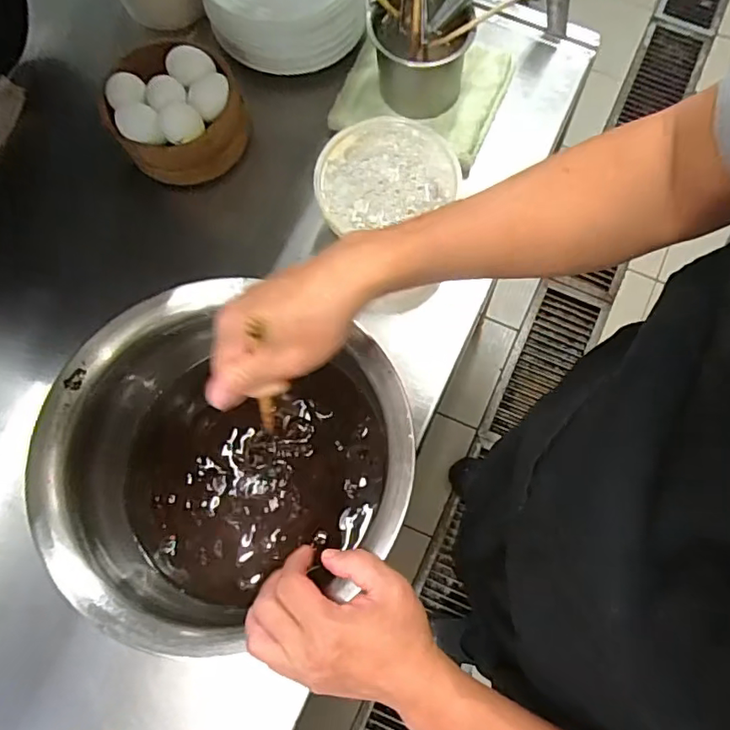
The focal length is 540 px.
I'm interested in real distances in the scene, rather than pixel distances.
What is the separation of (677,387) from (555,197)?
0.524 feet

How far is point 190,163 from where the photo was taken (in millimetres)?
654

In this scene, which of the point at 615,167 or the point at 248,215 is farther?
the point at 248,215

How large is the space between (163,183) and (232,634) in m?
0.52

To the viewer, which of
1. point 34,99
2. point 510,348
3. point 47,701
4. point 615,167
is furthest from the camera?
point 510,348

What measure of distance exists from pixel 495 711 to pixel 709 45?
2.15 meters

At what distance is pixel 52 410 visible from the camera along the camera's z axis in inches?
18.26

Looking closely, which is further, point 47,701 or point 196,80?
point 196,80

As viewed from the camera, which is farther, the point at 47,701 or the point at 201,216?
the point at 201,216

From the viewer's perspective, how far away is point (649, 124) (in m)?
0.36

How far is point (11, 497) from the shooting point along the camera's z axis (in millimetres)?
603

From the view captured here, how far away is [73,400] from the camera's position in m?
0.47

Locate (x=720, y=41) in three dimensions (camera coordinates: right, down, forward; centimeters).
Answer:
(116.1, -104.2, 174.8)

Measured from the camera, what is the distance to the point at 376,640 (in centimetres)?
36.1

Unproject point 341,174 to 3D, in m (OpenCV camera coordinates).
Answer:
(-0.020, -0.190, 0.581)

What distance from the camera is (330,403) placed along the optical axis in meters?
0.54

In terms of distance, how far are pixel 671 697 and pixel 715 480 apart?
0.10 meters

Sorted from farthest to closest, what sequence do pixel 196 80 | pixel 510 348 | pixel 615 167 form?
pixel 510 348 → pixel 196 80 → pixel 615 167

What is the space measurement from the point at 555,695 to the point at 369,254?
0.34 metres

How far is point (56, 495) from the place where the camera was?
1.450 feet

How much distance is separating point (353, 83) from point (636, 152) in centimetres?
44.0

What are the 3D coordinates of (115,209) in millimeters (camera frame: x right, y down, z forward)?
(-287, -177, 697)

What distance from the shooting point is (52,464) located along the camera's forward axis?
45.1cm
